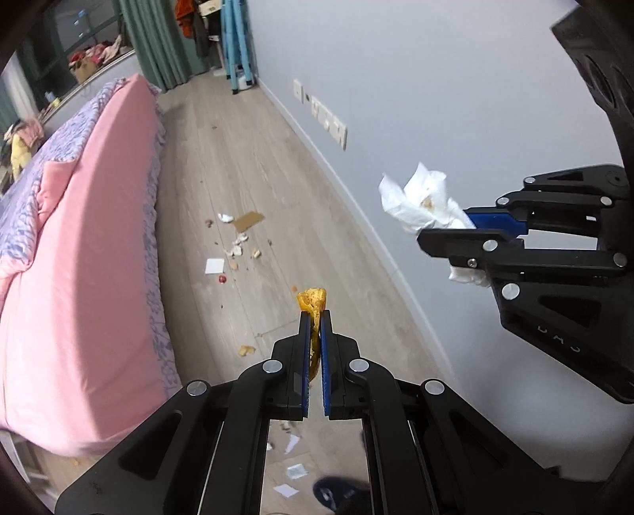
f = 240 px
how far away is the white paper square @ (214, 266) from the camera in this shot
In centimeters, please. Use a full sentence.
The range from the camera to the white paper square @ (214, 266) is 83cm.

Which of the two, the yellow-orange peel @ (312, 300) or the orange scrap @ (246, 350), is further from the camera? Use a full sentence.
Comparing the orange scrap @ (246, 350) and the yellow-orange peel @ (312, 300), the more distant object is the orange scrap.

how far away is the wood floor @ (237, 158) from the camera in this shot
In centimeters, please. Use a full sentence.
In camera coordinates, the wood floor @ (237, 158) has a depth of 106cm.

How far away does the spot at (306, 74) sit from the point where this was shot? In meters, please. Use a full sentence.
The distance from the camera to the spot at (306, 74) is 0.66m.

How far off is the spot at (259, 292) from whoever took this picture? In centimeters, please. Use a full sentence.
Along the camera's viewing axis, the spot at (259, 292) is 79cm out.

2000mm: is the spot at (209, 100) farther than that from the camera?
no

